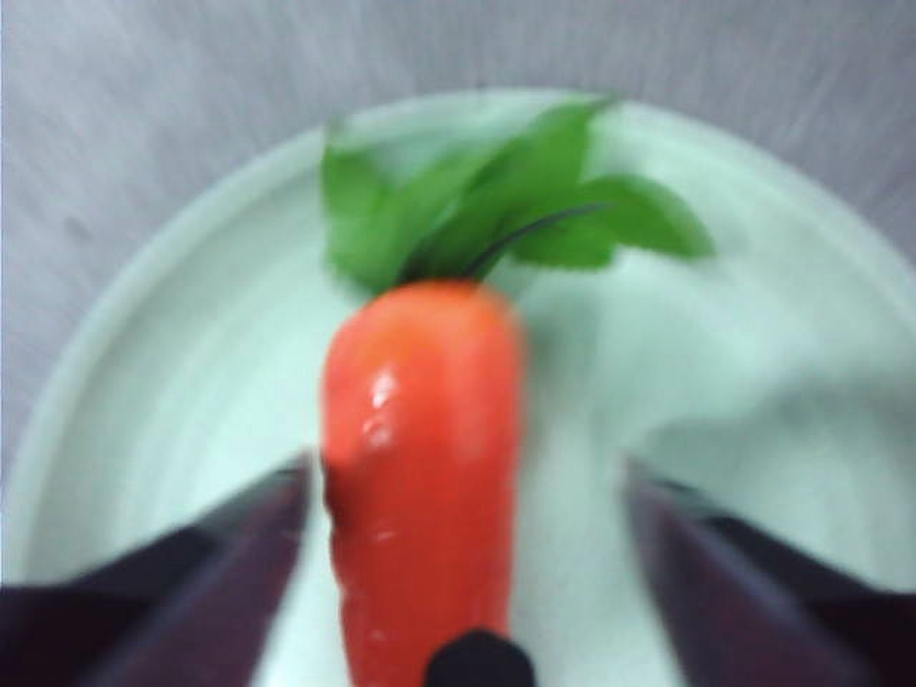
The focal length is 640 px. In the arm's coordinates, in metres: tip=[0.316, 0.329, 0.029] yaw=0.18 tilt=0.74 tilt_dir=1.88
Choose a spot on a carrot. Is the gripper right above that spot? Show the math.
Carrot: at (418, 474)
Going straight down, the gripper lands at: (468, 466)
Offset right in the image ≈ -0.007 m
Offset up in the image ≈ -0.006 m
Image right, in the arm's axes = (cos(yaw), sin(yaw)) = (cos(0.18), sin(0.18)) = (0.984, 0.179)
Image up, in the arm's axes = (-sin(yaw), cos(yaw)) = (-0.179, 0.984)
Move = offset right · image right + offset up · image up = -0.007 · (0.984, 0.179) + (-0.006) · (-0.179, 0.984) = (-0.006, -0.007) m
Target = tip + move = (0.316, 0.329) + (-0.006, -0.007) = (0.310, 0.322) m
Distance to move = √((-0.006)² + (-0.007)²) = 0.009 m
Lined up (within 0.02 m)? 0.009 < 0.02, so yes
